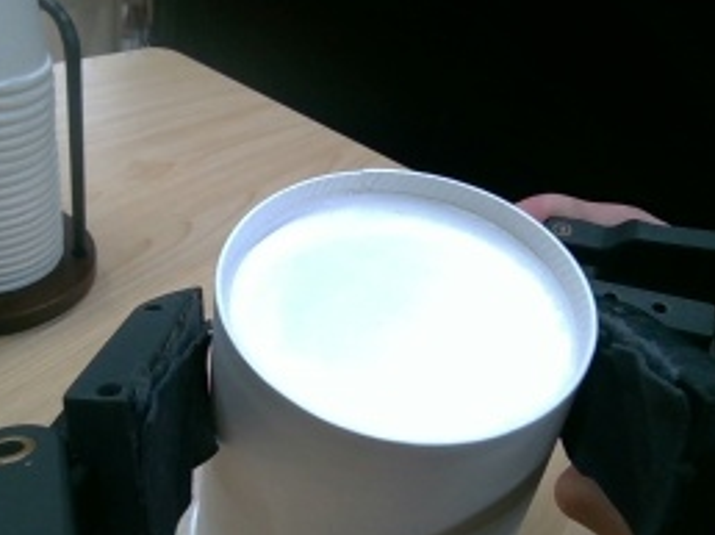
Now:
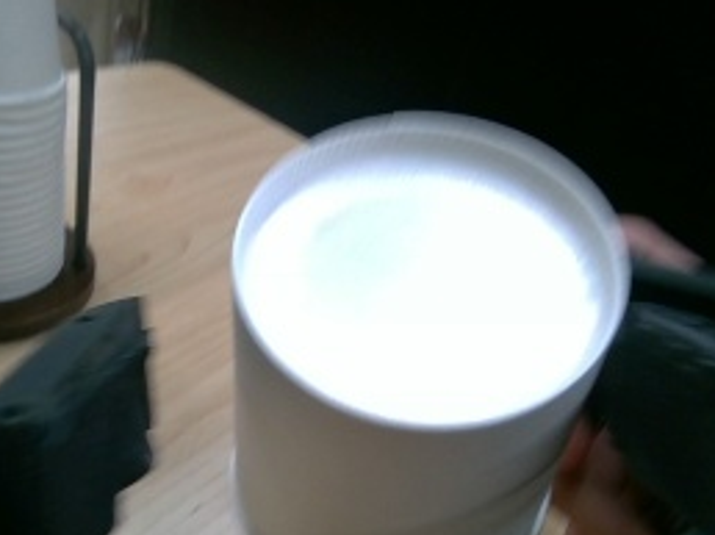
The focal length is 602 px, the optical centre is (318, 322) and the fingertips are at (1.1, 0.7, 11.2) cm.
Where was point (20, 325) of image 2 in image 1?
[21, 316]
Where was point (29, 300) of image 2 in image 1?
[29, 290]
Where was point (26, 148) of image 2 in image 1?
[13, 136]
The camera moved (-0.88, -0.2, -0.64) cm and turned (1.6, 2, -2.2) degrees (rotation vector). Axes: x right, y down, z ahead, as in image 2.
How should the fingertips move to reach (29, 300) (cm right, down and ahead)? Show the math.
Match in image 1: (29, 290)
Lens distortion: small
With the camera's turn undone = (29, 290) rotated by (-1.6, -2, 2.2) degrees = (4, 295)
Disparity in x = 4 − 29 = -25 px
Pixels from centre = 4 − 318 = -314 px
Depth = (focal length × move right − pixels from centre × move ahead) / disparity = (602 × (-0.88) − (-314) × (-0.64)) / (-25) = (-529.76 − 200.96) / (-25) = -730.72 / (-25) = 29.2 cm
Right of the camera = (x − centre x) × depth / focal length = (29 − 318) × 29.2 / 602 = -14.0 cm
Down from the camera = (y − centre y) × depth / focal length = (300 − 322) × 29.2 / 602 = -1.1 cm
Offset = (right, down, depth) − fingertips = (-14.0, -1.1, 29.2) − (1.1, 0.7, 11.2) = (-15.1, -1.8, 18.0) cm
Would the fingertips close on that exact spot? no
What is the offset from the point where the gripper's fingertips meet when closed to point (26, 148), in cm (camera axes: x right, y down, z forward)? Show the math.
Match in image 1: (13, 136)
Lens distortion: small
With the camera's turn undone = (13, 136) rotated by (-1.6, -2, 2.2) degrees = (-4, 139)
Disparity in x = -4 − 26 = -30 px
Pixels from centre = -4 − 318 = -322 px
Depth = (focal length × move right − pixels from centre × move ahead) / disparity = (602 × (-0.88) − (-322) × (-0.64)) / (-30) = (-529.76 − 206.08) / (-30) = -735.84 / (-30) = 24.5 cm
Right of the camera ≈ -12.0 cm
Down from the camera ≈ -7.2 cm
Offset = (right, down, depth) − fingertips = (-12.0, -7.2, 24.5) − (1.1, 0.7, 11.2) = (-13.1, -7.9, 13.3) cm
Would the fingertips close on that exact spot? no
